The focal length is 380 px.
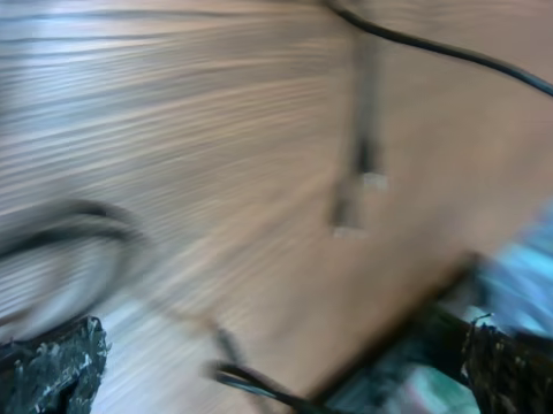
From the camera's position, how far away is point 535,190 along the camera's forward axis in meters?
0.619

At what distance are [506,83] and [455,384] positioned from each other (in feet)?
1.196

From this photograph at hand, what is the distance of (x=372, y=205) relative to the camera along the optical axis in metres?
0.341

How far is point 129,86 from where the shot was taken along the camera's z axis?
191mm

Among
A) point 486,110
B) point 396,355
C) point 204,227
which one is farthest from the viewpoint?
point 486,110

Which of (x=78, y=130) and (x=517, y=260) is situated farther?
(x=517, y=260)

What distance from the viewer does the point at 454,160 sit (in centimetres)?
41.9

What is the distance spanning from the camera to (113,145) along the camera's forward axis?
193 millimetres

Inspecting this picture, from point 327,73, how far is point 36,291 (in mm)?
225

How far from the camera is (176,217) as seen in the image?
0.225 meters

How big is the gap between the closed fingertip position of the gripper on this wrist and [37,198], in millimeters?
146

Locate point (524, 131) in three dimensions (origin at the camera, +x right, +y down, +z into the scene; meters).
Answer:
(0.365, -0.111, 0.532)

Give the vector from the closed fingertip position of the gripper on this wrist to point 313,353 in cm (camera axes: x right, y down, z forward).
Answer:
(3.1, 10.0, 24.4)

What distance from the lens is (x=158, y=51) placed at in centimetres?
19.5

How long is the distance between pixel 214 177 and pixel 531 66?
49.5 centimetres

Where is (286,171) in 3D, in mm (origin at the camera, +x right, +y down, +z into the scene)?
(7, -25, 269)

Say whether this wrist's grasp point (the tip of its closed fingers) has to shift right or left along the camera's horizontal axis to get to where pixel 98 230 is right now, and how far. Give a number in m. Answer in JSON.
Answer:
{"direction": "left", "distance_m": 0.096}

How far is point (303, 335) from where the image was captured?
0.324 m

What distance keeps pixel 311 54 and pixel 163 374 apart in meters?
0.236

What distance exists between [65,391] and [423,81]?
359 millimetres

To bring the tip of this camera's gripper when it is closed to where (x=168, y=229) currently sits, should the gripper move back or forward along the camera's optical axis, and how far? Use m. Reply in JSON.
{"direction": "forward", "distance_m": 0.128}

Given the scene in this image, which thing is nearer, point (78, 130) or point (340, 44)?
point (78, 130)

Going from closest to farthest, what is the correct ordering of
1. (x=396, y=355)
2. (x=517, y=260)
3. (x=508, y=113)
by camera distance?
(x=396, y=355), (x=508, y=113), (x=517, y=260)

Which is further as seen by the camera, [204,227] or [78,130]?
[204,227]

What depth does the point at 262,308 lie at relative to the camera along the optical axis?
286 mm

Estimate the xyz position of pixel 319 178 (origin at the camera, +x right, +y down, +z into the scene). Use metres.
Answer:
(0.034, -0.022, 0.292)

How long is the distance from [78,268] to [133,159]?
0.063 metres
